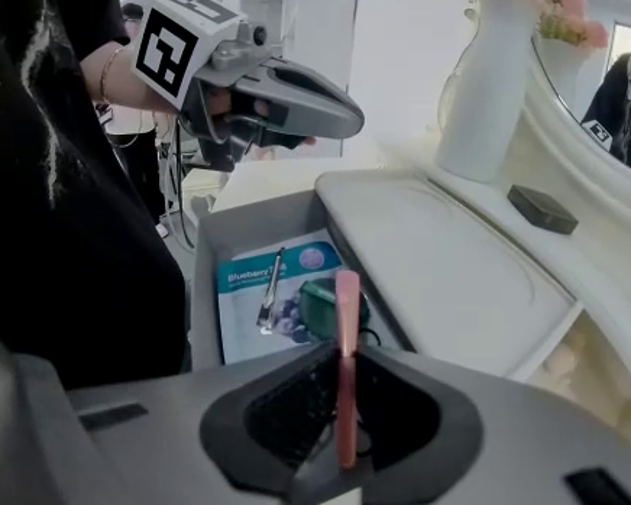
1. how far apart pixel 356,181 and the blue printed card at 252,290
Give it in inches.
6.2 inches.
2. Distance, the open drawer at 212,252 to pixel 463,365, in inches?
8.8 inches.
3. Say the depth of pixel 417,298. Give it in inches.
4.8 inches.
